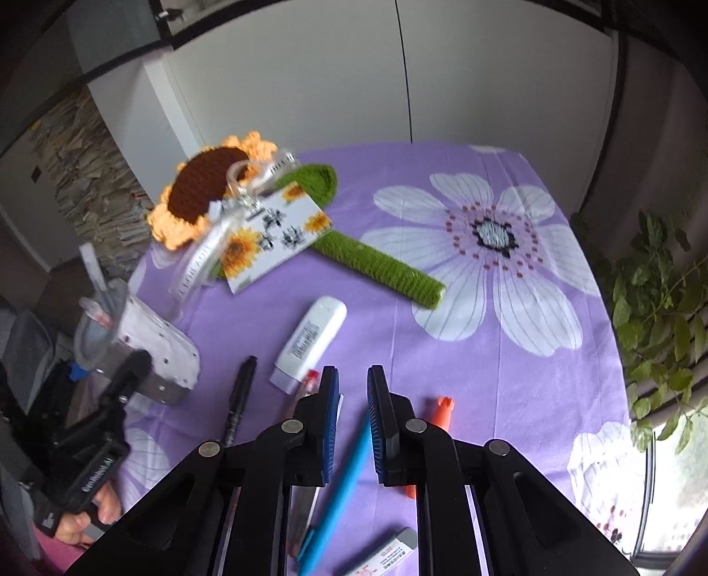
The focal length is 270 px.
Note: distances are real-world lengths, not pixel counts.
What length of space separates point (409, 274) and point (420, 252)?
49 millimetres

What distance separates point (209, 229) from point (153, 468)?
0.227 metres

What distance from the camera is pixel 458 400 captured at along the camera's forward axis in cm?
16.4

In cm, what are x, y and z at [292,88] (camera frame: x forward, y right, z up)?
(44.2, -12.8, 45.8)

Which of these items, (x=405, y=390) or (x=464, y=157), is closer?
(x=405, y=390)

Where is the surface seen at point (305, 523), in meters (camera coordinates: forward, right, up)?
(0.132, -0.030, -0.141)

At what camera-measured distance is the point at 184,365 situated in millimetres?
187

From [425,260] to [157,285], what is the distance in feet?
1.043

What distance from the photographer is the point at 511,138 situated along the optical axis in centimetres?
47.1

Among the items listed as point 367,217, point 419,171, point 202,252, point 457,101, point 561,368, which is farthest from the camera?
point 457,101

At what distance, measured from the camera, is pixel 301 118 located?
0.509m

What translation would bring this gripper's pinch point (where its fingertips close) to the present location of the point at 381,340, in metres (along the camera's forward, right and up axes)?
(0.070, 0.020, 0.009)

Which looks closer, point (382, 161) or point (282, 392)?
point (282, 392)

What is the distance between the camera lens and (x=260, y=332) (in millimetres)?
219

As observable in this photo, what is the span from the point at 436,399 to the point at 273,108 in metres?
0.637

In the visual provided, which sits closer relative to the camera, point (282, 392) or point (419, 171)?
point (282, 392)

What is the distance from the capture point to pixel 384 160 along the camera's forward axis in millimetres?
339

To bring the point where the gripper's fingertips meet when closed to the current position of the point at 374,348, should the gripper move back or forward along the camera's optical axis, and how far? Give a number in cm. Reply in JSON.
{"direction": "forward", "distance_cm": 6.7}

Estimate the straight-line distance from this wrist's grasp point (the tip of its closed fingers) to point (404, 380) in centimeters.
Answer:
6.3

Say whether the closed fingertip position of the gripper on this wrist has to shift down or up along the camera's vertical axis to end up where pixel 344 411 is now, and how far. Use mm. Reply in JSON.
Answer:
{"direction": "down", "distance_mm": 37}

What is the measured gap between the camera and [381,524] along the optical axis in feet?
0.417

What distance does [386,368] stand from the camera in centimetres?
18.6

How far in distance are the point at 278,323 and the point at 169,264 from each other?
209mm

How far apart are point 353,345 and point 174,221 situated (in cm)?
27.7

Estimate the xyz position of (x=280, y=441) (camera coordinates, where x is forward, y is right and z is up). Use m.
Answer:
(0.070, -0.020, -0.040)

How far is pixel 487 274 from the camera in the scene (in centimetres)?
21.5

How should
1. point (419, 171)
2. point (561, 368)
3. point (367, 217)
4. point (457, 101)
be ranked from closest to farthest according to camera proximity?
1. point (561, 368)
2. point (367, 217)
3. point (419, 171)
4. point (457, 101)
